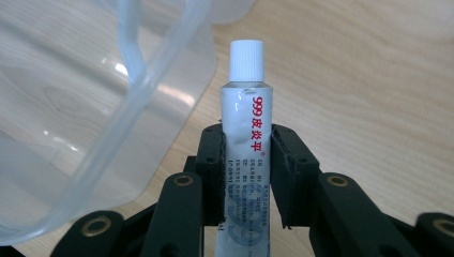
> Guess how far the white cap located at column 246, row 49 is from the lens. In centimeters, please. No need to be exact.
Approx. 9 centimeters.
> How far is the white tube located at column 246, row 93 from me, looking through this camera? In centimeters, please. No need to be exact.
Approx. 9 centimeters.
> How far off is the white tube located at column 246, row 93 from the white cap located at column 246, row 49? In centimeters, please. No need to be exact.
Approx. 2 centimeters.
